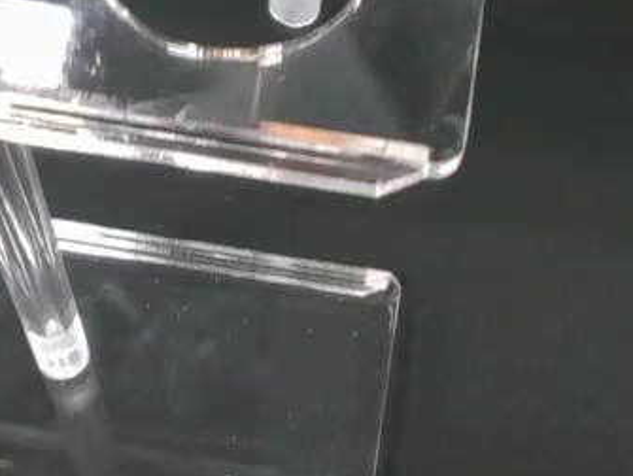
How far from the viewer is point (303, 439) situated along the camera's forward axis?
345 mm

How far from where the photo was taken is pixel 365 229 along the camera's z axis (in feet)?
1.27

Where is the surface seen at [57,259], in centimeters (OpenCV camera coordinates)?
(-6.8, 0.6, 30.1)

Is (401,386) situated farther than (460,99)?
Yes

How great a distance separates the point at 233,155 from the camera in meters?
0.18

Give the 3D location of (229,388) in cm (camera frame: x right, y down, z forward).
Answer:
(-2.7, 4.6, 35.2)

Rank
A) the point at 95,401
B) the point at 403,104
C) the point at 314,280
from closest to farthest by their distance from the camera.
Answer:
the point at 403,104, the point at 95,401, the point at 314,280

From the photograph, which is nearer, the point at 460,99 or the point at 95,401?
the point at 460,99

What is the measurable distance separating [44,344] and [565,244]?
6.82 inches

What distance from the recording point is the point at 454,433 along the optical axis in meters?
0.35

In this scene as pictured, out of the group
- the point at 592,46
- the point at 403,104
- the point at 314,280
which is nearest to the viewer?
the point at 403,104

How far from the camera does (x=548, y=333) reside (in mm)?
370

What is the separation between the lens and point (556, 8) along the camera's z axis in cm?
44.0

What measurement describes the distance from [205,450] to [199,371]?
0.03 metres

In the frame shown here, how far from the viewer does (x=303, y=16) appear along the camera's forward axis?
0.19 m

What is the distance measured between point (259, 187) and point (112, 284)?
2.41 inches

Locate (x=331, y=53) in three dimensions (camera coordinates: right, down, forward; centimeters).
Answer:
(0.2, -3.0, 18.7)

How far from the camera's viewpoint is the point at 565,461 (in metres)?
0.35

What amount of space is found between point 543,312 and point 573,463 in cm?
5.1

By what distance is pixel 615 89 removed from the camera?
42.1 cm

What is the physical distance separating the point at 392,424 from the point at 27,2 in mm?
200

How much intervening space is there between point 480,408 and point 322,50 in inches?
7.61

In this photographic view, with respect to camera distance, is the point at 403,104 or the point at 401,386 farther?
the point at 401,386
